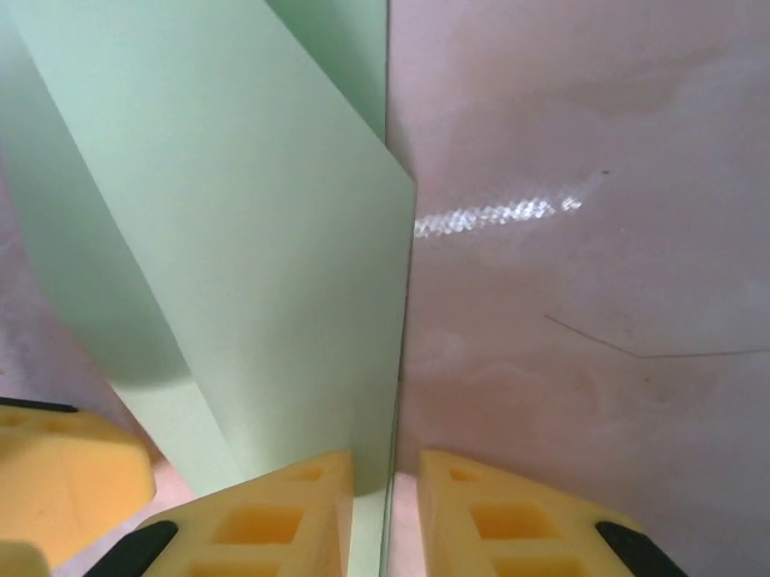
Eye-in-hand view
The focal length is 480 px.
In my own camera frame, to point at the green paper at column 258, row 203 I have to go up.
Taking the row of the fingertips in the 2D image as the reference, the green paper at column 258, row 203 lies above it.
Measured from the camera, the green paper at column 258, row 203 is 8.8 cm away.
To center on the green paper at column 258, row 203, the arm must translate left.
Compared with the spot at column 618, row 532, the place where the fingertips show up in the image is higher.
